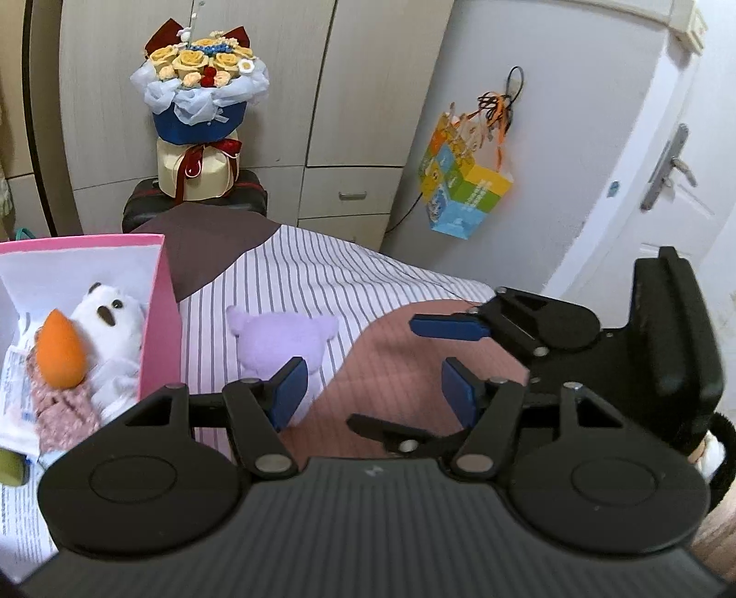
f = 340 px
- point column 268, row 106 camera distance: 76.5cm
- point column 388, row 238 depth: 131.7cm
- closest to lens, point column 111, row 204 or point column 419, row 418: Point column 419, row 418
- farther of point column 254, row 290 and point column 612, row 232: Point column 612, row 232
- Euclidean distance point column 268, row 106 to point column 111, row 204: 50.6cm
